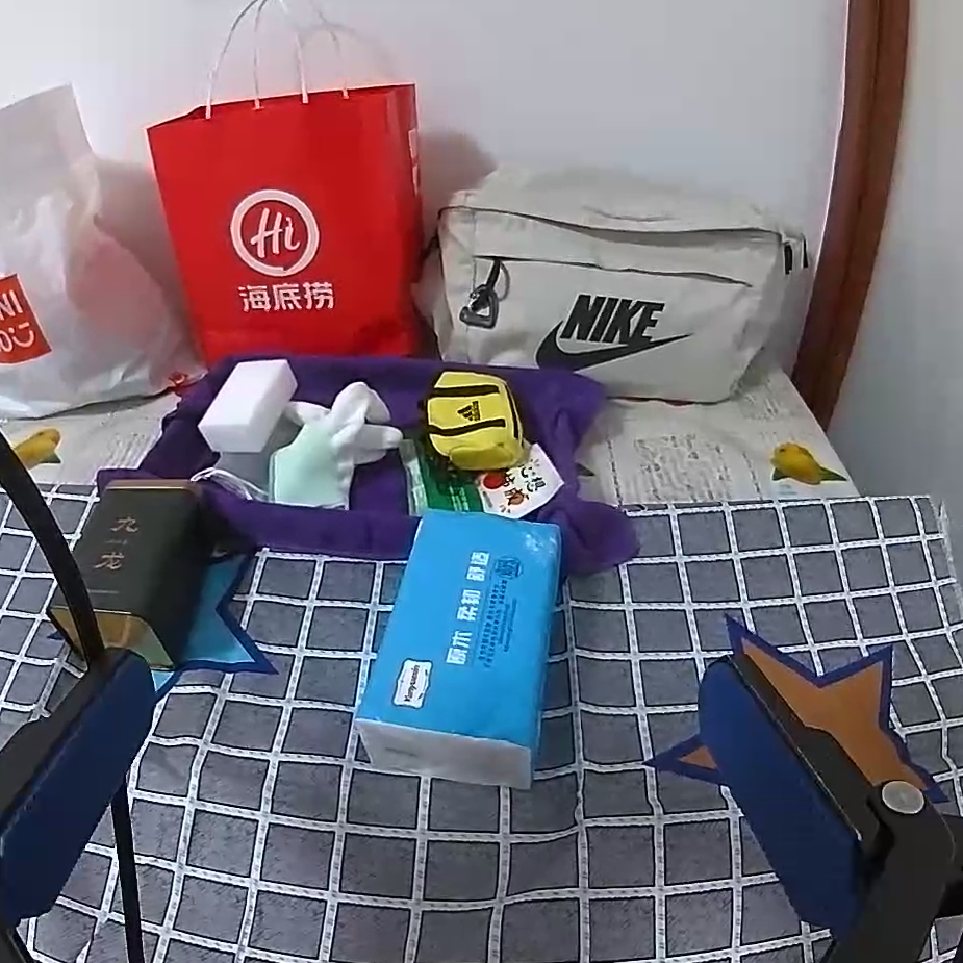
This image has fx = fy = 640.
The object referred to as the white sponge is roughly nine centimetres long.
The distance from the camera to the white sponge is fifty centimetres.
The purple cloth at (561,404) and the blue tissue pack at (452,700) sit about thirty centimetres from each other.
